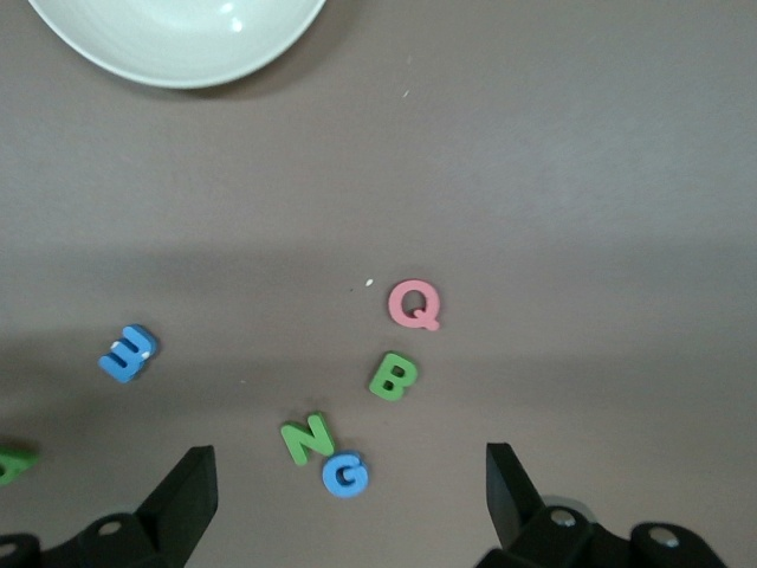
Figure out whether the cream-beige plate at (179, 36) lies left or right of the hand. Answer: Left.
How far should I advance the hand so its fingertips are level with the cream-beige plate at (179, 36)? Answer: 0.137 m.
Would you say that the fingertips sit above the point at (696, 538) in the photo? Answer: Yes.
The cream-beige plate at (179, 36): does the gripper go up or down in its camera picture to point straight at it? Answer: Up.
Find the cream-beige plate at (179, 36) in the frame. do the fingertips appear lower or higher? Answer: Lower.
